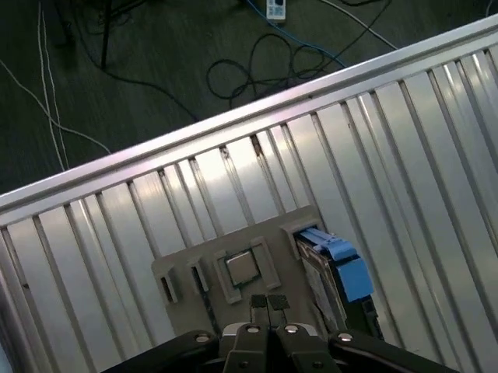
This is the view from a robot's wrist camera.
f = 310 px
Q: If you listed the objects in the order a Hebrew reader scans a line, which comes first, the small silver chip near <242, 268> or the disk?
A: the disk
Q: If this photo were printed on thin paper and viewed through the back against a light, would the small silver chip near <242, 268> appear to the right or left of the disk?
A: right
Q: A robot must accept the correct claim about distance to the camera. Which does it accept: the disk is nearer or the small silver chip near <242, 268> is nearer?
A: the disk is nearer
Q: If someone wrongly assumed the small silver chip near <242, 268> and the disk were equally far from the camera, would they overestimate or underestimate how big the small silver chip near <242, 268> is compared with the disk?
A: underestimate
